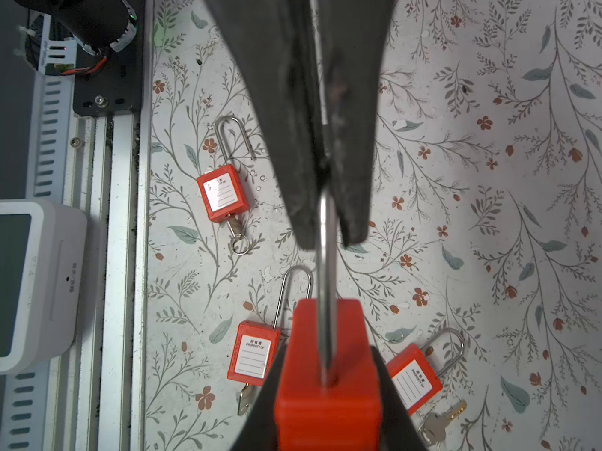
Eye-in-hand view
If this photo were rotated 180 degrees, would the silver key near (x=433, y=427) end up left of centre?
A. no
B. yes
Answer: B.
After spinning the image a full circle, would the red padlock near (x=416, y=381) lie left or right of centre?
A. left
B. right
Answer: B.
